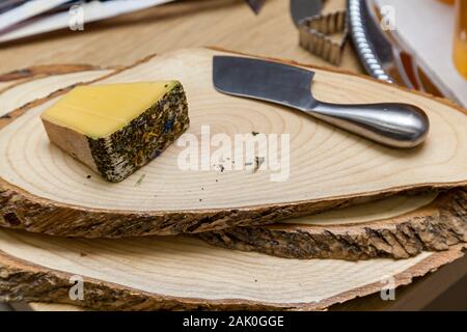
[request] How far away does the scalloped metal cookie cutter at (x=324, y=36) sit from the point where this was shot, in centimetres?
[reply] 61.5 centimetres
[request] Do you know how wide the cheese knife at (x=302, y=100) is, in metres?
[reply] 0.027 metres
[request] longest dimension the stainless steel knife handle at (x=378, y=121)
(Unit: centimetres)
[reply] 7.1 centimetres
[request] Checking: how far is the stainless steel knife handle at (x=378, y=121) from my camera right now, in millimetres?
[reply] 478 millimetres
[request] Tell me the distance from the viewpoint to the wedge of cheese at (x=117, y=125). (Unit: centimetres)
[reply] 45.8 centimetres
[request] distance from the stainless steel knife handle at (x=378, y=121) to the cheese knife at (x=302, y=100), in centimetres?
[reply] 5.3 centimetres
